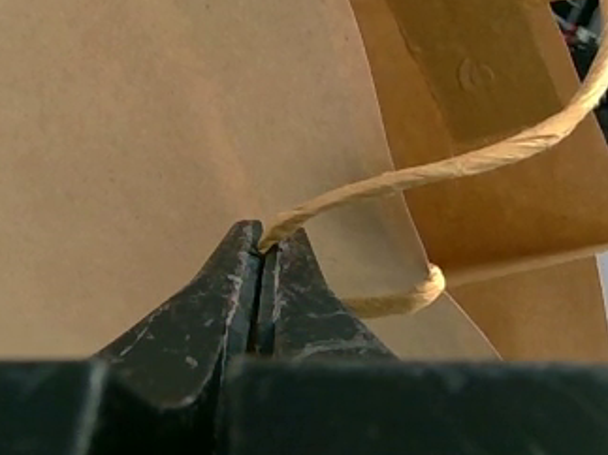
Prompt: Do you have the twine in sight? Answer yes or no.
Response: yes

